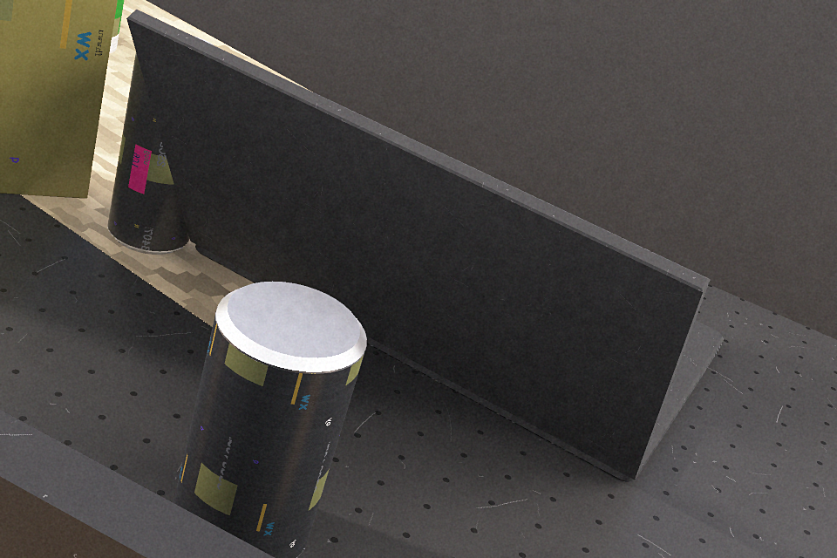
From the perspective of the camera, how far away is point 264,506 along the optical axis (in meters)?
0.508

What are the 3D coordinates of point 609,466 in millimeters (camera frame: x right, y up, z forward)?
(111, -109, 673)

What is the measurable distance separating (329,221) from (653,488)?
0.244 metres

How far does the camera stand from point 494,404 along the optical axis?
694 millimetres

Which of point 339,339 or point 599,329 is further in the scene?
point 599,329

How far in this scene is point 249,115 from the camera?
60.3cm

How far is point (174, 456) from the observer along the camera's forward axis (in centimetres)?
58.9

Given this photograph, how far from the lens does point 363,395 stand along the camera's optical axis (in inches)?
26.73

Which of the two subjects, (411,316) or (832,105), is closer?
(411,316)

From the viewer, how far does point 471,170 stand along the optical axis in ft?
1.774

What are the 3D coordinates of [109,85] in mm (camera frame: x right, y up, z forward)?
(-254, 159, 958)

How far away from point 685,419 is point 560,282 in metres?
0.238

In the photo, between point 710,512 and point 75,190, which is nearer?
point 710,512

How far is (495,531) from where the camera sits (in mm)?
607

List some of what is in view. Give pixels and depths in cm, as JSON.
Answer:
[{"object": "can", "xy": [270, 412], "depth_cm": 48.3}]

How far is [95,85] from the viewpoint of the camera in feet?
2.446

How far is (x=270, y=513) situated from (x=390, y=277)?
0.179m

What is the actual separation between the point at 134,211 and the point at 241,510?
281 mm
